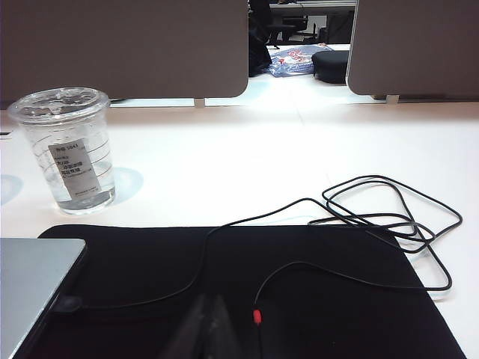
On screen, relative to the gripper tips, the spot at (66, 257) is higher.
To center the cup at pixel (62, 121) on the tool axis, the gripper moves 171 millimetres left and 44 millimetres down.
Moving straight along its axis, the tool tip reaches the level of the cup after 244 millimetres.
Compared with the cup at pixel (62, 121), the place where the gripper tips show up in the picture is lower.
